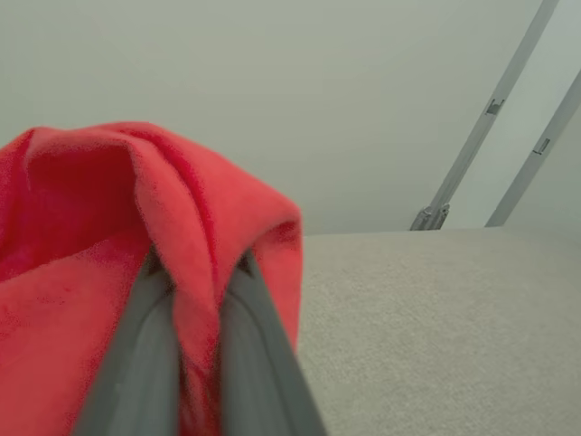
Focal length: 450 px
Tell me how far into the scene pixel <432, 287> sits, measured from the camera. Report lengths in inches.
About 17.3 inches.

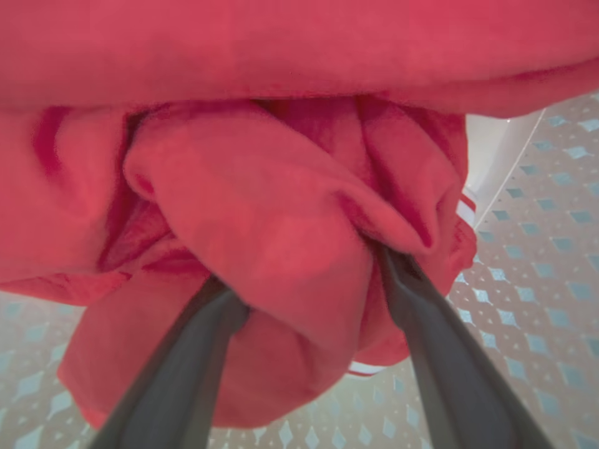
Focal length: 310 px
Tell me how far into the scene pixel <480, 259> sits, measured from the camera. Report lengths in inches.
About 5.8 inches.

